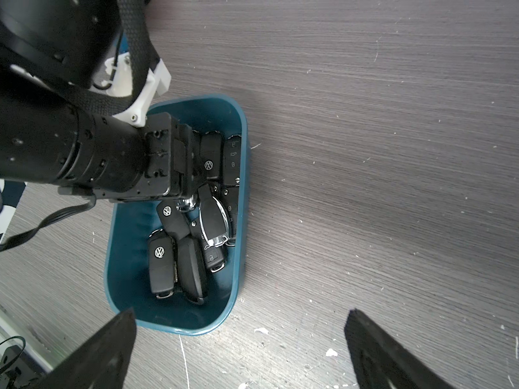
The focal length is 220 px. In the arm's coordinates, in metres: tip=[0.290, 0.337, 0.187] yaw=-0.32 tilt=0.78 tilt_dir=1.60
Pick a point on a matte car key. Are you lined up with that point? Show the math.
Matte car key: at (173, 219)
Where the gripper would land, going straight down: (297, 282)
Error right in the image ≈ -0.153 m
Error up in the image ≈ 0.070 m
Image right, in the arm's axes = (cos(yaw), sin(yaw)) = (cos(-0.32), sin(-0.32)) = (0.949, -0.315)
Image up, in the arm's axes = (-sin(yaw), cos(yaw)) = (0.315, 0.949)
Move = error right × image right + error up × image up = -0.153 × (0.949, -0.315) + 0.070 × (0.315, 0.949) = (-0.123, 0.115) m
Goal = tip + move = (0.290, 0.337) + (-0.123, 0.115) = (0.167, 0.452) m
Length of the move = √((-0.123)² + 0.115²) = 0.168 m
Lined up (within 0.02 m)? 0.168 ≥ 0.02, so no
